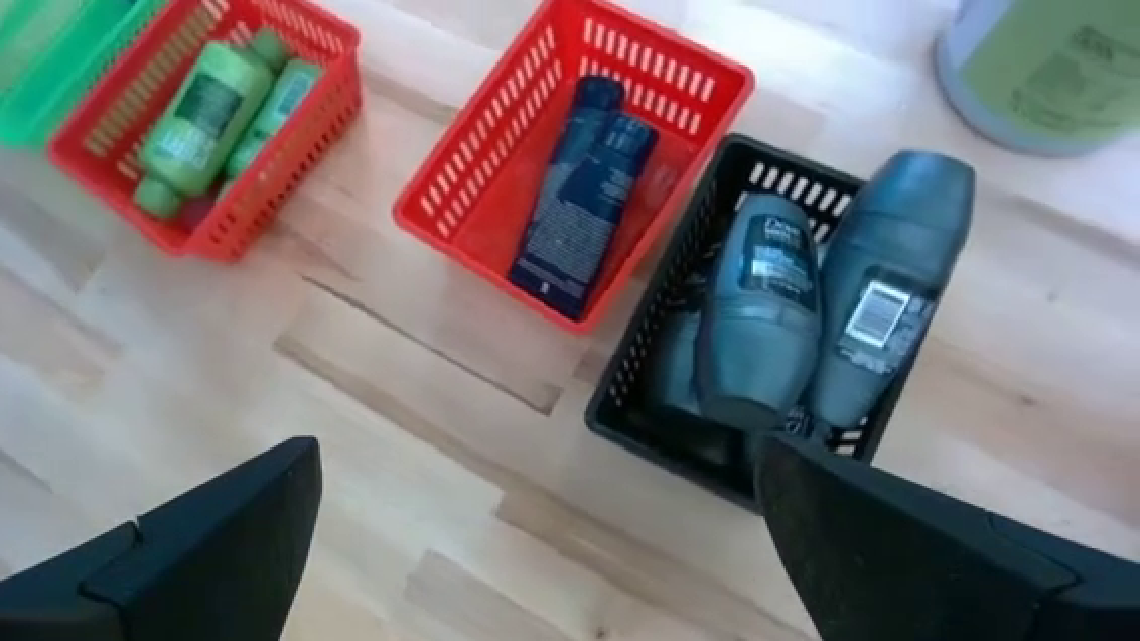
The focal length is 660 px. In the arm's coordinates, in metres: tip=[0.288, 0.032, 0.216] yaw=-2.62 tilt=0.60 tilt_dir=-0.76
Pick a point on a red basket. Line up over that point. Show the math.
Red basket: pixel (234, 212)
Going straight down, the gripper lands at: (601, 491)
Gap right in the picture ≈ -0.185 m
Gap up in the picture ≈ 0.143 m
Picture right, in the arm's axes = (cos(yaw), sin(yaw)) = (cos(-2.62), sin(-2.62)) = (-0.867, -0.498)
Picture up, in the arm's axes = (-sin(yaw), cos(yaw)) = (0.498, -0.867)
Move = gap right × picture right + gap up × picture up = -0.185 × (-0.867, -0.498) + 0.143 × (0.498, -0.867) = (0.232, -0.032) m
Target = tip + move = (0.288, 0.032) + (0.232, -0.032) = (0.520, 0.000) m
Length of the move = √(0.232² + (-0.032)²) = 0.234 m
Already lined up (within 0.02 m)? 0.234 ≥ 0.02, so no
